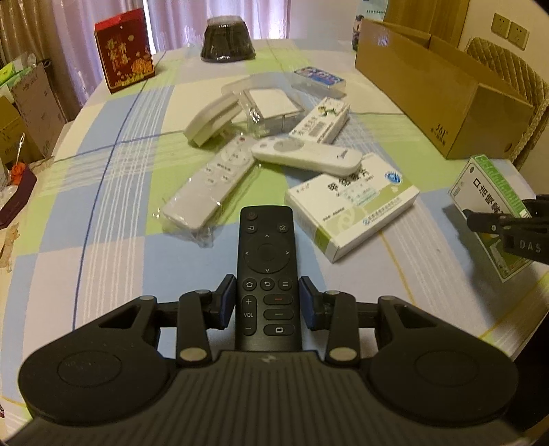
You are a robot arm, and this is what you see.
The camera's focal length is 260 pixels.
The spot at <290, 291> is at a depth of 15 centimeters.
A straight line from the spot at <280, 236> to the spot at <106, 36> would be 50 centimeters long.
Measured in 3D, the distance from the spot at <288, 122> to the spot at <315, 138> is 6 centimeters.
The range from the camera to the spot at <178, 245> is 21 centimeters.
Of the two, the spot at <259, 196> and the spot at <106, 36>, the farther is the spot at <106, 36>.
